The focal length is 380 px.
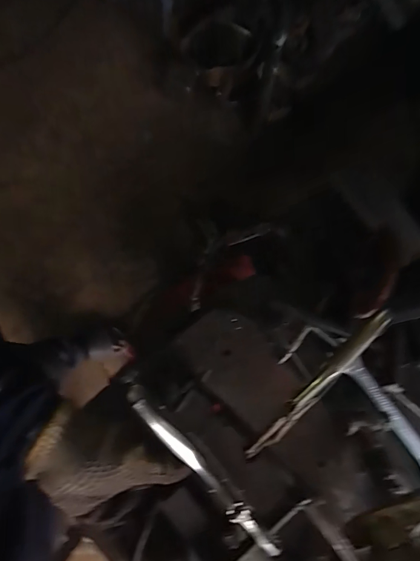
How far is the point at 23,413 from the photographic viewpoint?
30.7cm

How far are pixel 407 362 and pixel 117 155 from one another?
50.65 inches

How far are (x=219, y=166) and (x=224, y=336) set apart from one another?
3.663 feet

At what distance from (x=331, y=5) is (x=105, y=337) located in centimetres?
151.7

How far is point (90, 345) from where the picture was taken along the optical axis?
1.226 m

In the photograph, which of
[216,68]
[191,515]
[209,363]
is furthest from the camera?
[216,68]

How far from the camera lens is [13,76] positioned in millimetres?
1421

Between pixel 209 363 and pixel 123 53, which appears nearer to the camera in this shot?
pixel 209 363

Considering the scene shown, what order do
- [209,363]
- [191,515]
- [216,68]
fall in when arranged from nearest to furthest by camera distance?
[191,515]
[209,363]
[216,68]

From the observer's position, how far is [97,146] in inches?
57.42

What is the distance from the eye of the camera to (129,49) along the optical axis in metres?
1.446

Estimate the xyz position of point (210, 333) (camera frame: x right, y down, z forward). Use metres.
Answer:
(0.000, 0.063, 0.455)

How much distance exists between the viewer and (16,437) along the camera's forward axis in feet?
0.990

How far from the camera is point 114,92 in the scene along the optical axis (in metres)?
1.460

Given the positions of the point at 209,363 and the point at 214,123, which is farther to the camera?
the point at 214,123

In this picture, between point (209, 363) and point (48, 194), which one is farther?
point (48, 194)

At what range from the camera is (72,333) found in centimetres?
123.2

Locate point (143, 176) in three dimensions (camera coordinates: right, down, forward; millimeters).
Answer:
(-254, -397, 1461)

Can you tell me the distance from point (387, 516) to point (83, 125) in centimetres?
151.8

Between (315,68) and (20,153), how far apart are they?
1214mm

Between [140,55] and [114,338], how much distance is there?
1.072 meters

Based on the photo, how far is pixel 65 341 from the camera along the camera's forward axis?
3.488ft

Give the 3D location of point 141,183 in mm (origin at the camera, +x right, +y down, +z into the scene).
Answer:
(-263, -372, 1464)
